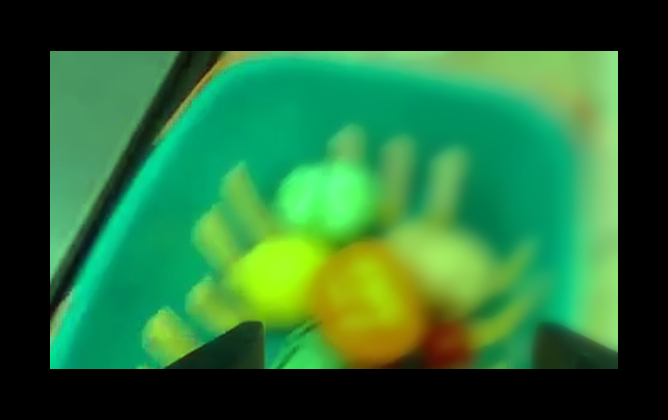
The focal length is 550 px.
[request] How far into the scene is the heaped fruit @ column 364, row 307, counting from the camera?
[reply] 8.2 inches
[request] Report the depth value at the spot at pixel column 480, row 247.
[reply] 10.4 inches
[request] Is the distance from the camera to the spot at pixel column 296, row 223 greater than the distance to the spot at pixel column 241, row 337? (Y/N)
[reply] Y
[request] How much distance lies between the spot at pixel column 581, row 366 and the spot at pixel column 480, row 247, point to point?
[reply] 7.2 inches
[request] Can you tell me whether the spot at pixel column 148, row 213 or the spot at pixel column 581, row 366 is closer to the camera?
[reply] the spot at pixel column 581, row 366
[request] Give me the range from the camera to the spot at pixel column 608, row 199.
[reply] 11.9 inches
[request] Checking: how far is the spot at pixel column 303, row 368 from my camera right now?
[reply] 8.7 inches
